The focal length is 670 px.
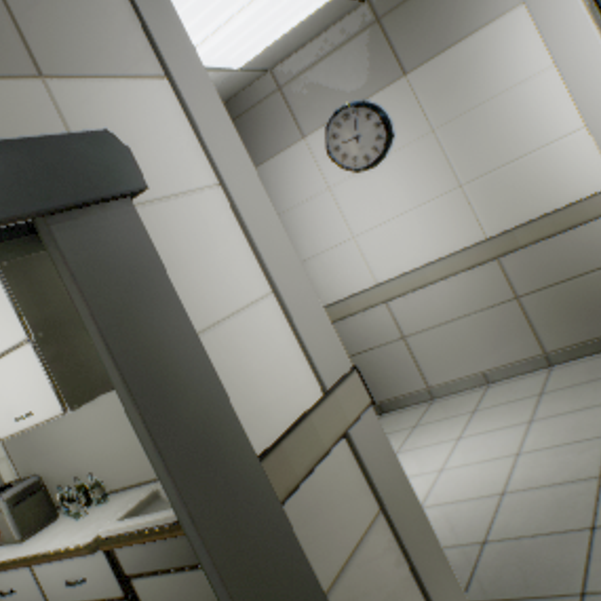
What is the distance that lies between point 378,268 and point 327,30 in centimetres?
208

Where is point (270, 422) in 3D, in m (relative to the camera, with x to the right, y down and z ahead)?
(-0.12, 0.45, 2.49)

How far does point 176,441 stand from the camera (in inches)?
76.2

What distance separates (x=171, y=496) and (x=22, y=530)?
2.06 meters

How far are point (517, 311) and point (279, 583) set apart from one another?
13.9ft

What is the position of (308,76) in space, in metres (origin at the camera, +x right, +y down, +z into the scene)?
(0.03, -1.95, 6.03)

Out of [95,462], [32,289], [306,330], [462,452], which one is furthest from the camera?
[462,452]

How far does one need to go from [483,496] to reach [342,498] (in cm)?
169

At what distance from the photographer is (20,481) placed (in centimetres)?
364

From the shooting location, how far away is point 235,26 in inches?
182

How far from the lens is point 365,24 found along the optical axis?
225 inches

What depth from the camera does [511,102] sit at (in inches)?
216

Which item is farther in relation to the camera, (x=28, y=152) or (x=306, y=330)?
(x=306, y=330)

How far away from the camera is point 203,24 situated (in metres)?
4.29

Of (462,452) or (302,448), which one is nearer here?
(302,448)

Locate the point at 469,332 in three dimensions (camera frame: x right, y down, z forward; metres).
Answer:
(1.35, 0.27, 6.08)

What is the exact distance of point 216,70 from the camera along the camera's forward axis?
537 cm

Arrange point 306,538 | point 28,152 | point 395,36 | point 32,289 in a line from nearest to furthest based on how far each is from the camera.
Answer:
1. point 28,152
2. point 306,538
3. point 32,289
4. point 395,36

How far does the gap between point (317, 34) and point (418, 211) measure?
172cm

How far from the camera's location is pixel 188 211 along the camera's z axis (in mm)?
2543

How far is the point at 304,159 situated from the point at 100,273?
4.52 metres

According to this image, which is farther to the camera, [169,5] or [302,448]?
[169,5]

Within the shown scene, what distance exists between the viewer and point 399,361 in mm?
6402
